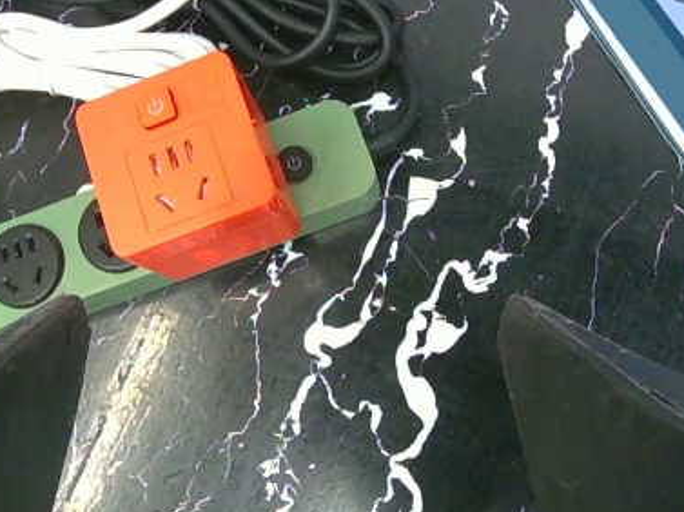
1. Suppose a toy car drives from the orange cube adapter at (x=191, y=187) straight to the photo's left side. Does it have to cross the middle of the photo?
no
2. If a hook dragged the orange cube adapter horizontally until it lined up with the picture's centre, would it move right or left?
right
